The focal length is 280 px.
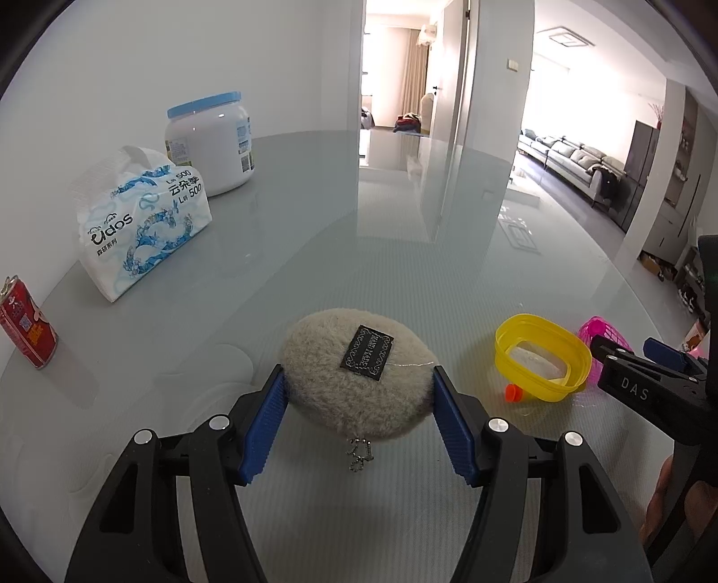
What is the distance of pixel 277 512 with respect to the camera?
101 mm

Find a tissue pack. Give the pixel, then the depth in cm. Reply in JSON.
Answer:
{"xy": [144, 224], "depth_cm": 19.7}

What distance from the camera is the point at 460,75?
146.2cm

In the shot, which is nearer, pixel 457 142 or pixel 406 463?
pixel 406 463

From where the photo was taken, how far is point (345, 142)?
617 mm

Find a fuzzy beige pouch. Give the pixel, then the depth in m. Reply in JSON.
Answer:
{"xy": [355, 390], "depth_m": 0.098}

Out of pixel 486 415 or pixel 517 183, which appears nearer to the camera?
pixel 486 415

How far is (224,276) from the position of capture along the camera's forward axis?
22.5cm

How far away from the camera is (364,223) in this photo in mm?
297

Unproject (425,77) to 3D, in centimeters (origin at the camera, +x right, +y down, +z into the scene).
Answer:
(125.0, -425.1, 386.5)

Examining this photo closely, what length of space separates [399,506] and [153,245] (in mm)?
298

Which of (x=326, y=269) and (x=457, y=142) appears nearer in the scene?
(x=326, y=269)

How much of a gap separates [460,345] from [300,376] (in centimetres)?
12.2

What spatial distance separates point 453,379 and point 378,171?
1.299 ft

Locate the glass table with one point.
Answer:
(404, 251)

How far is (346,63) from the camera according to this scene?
1.354 m

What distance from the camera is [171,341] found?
0.170m

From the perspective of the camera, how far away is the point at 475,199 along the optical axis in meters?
0.379

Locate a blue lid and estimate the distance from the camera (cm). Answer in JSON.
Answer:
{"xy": [204, 105], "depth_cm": 26.7}

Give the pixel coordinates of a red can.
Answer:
[27,323]

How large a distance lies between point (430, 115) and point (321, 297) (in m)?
3.417

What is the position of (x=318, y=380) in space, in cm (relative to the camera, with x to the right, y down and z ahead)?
(-1.5, 3.0, 10.0)

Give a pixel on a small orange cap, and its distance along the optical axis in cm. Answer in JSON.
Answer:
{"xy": [513, 393], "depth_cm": 14.4}
